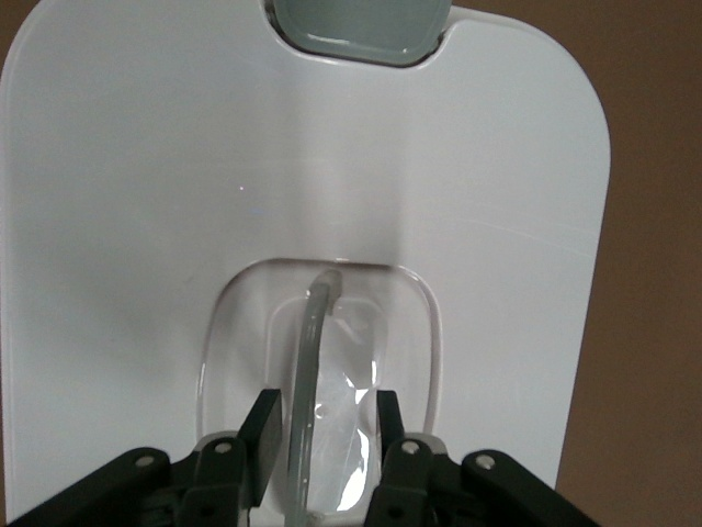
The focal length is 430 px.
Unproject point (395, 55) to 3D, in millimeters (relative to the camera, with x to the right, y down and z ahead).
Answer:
(15, -76, 151)

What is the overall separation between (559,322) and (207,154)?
16.0 centimetres

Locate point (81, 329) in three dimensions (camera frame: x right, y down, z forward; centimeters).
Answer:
(-10.0, 2.3, 15.4)

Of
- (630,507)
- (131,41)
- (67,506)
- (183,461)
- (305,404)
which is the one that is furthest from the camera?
(630,507)

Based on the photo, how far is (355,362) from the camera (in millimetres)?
174

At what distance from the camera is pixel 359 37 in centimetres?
14.7

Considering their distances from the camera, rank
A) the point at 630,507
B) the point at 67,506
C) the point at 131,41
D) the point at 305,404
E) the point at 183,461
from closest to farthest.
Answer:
1. the point at 67,506
2. the point at 183,461
3. the point at 131,41
4. the point at 305,404
5. the point at 630,507

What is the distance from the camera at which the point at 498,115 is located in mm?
165

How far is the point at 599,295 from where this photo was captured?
14.23 inches

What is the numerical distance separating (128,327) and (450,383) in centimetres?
13.0

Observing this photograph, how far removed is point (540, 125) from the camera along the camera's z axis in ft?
0.551

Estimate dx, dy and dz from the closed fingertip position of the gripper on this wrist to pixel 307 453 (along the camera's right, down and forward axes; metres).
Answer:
(-0.009, 0.013, 0.006)

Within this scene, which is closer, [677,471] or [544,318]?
[544,318]

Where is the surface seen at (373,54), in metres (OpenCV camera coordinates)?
(0.007, -0.076, 0.150)

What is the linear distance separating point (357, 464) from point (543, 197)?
0.138 meters

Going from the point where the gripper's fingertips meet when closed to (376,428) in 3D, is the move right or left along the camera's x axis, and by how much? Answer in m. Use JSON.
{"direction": "right", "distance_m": 0.019}

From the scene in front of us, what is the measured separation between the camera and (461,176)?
167 millimetres

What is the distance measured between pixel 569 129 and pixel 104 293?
0.624ft

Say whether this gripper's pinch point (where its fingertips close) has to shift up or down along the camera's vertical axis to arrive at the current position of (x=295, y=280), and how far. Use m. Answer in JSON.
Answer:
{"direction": "up", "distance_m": 0.057}

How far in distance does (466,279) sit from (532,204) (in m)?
0.041

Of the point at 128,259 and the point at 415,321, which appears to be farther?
the point at 415,321

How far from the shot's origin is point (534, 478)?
10.4cm

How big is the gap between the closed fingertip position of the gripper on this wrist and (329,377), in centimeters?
2.0

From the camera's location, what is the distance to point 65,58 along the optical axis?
5.46 inches

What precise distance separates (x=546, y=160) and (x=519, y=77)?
34 millimetres

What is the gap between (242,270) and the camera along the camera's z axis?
0.531ft

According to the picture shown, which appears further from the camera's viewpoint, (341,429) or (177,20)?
(341,429)
